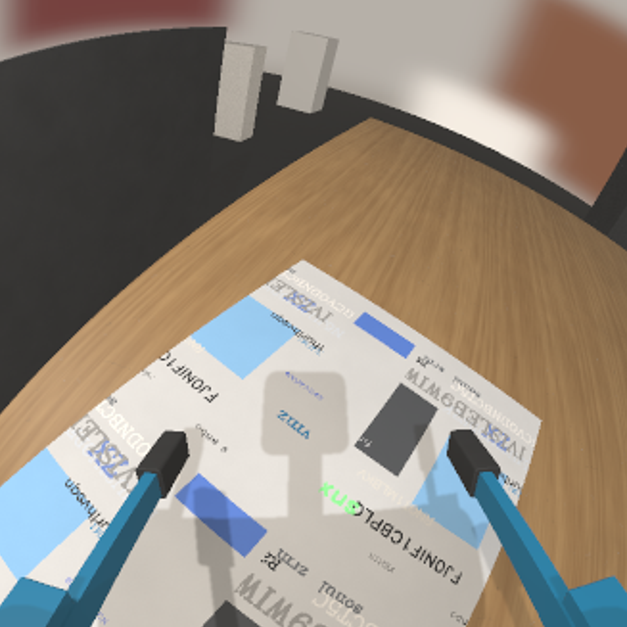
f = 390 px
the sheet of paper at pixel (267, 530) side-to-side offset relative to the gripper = 2.2 centimeters left.
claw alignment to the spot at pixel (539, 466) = 14.2 centimeters right, then 4.9 centimeters down.
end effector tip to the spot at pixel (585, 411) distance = 23.8 centimeters.
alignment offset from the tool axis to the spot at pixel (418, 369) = 6.4 centimeters right, then 0.1 centimeters up.
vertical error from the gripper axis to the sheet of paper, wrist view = 4.2 centimeters down.
